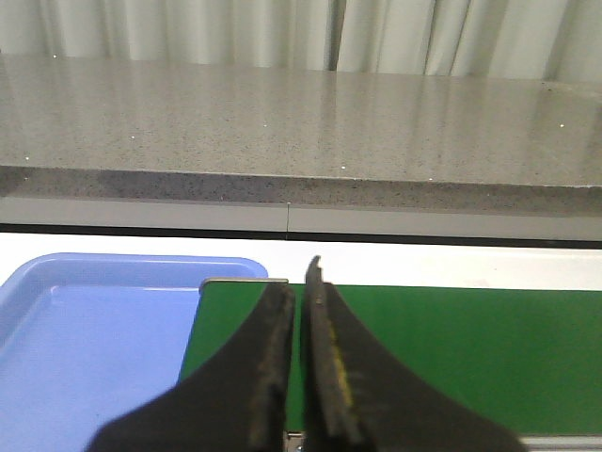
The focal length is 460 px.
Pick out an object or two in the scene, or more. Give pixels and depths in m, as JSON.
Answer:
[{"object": "blue tray", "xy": [85, 330], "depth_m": 0.455}]

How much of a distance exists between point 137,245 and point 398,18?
0.76 m

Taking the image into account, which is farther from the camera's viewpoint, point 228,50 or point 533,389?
point 228,50

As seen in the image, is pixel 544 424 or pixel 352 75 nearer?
pixel 544 424

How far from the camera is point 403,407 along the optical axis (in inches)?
2.45

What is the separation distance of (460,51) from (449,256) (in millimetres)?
652

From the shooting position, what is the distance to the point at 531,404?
31.9 centimetres

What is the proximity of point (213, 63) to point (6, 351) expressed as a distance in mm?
834

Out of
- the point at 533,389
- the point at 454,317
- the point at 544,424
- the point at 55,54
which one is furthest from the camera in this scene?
the point at 55,54

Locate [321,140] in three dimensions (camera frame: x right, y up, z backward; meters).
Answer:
(0.029, 0.097, -0.693)

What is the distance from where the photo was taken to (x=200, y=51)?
1095mm

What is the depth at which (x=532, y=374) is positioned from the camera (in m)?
0.34

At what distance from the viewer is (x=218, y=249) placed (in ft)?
1.95

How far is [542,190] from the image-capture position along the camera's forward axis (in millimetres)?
575

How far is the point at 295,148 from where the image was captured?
66.1 cm

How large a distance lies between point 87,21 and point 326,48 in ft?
1.86

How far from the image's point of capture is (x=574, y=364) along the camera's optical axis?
35.2 centimetres

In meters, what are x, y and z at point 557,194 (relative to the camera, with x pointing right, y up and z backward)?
(0.318, 0.013, -0.578)
